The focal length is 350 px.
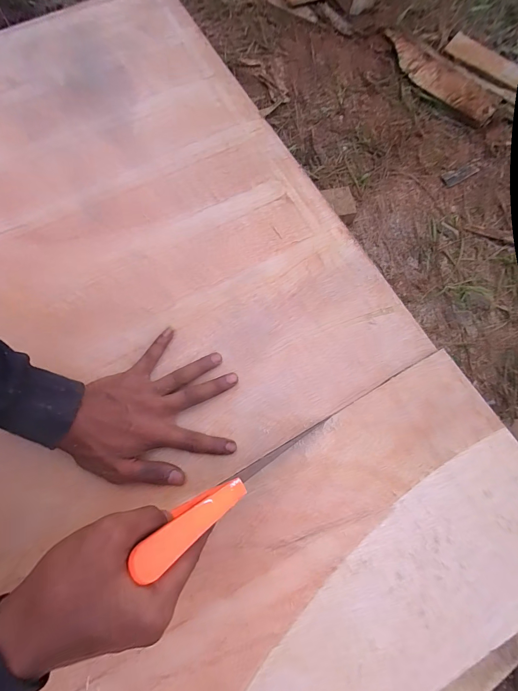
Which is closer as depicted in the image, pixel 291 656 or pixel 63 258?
pixel 291 656

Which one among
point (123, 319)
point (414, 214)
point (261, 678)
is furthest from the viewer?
point (414, 214)

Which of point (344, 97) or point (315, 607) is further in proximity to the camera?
point (344, 97)

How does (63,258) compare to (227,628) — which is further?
(63,258)

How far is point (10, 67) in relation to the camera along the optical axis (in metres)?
0.507

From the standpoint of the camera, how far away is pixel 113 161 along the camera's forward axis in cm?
47.0

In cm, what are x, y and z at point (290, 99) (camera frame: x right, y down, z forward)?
(6.3, -50.0, 70.6)

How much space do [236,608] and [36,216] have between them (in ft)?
1.665

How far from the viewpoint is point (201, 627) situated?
32.7cm

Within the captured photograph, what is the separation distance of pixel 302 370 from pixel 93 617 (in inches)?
10.95

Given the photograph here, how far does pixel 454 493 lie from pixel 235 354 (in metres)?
0.268

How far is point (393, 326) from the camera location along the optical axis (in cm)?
41.5

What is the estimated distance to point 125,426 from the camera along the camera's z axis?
34.3 cm

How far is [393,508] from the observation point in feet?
1.149

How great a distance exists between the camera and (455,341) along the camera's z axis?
60.5 cm

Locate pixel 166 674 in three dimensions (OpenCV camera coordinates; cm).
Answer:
(-8.4, 30.1, 31.7)

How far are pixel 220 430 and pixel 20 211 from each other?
383 mm

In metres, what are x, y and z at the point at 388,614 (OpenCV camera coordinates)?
(0.120, 0.248, 0.321)

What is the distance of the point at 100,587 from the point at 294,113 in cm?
80.7

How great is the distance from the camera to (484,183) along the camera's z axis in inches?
26.33

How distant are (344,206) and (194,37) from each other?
1.132ft

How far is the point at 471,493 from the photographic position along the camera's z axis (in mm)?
347

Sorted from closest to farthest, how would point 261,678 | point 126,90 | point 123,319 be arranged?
point 261,678, point 123,319, point 126,90
